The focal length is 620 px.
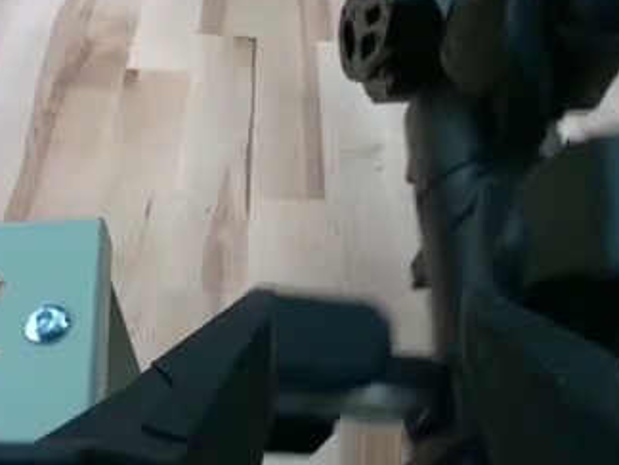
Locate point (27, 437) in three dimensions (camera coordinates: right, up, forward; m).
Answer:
(-0.052, -0.038, 0.117)

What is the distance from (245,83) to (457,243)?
0.890ft

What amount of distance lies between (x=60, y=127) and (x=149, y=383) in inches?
13.63

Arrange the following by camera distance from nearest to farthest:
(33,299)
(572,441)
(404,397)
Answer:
1. (572,441)
2. (33,299)
3. (404,397)

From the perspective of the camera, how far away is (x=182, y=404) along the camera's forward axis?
0.215 feet

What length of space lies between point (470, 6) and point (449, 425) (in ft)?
0.383

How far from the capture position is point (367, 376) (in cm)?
14.5

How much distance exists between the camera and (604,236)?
12.6 centimetres

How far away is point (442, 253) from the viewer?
189mm

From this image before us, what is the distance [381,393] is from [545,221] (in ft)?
0.191

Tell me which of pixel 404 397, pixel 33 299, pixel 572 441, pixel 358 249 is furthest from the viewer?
pixel 358 249

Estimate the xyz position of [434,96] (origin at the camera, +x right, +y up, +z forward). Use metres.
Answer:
(0.047, 0.051, 0.228)

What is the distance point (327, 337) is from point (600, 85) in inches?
4.37

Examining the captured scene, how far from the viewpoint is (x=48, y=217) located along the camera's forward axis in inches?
13.19

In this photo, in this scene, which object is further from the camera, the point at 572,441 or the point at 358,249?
the point at 358,249

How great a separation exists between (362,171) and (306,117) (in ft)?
0.186

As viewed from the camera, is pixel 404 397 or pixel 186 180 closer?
pixel 404 397

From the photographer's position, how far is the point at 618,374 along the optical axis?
0.240 feet

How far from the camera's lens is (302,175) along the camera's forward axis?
37.1 cm

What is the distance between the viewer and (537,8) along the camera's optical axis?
16.1cm

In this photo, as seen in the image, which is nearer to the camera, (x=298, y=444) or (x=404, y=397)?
(x=404, y=397)

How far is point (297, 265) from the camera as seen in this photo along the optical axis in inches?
13.03

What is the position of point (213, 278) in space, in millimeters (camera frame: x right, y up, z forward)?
(-50, -23, 321)
